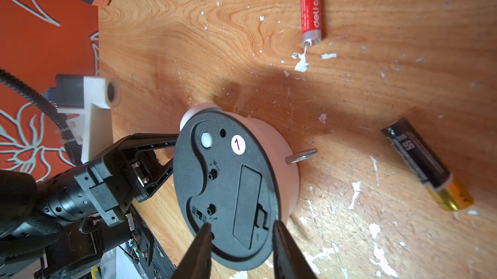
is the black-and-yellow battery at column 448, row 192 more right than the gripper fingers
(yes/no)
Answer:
Yes.
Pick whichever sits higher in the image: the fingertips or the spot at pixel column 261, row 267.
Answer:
The fingertips are higher in the image.
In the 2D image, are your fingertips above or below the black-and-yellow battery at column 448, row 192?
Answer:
In the 2D image, the fingertips are below the black-and-yellow battery at column 448, row 192.
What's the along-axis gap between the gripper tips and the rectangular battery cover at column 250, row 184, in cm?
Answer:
Still 4 centimetres.
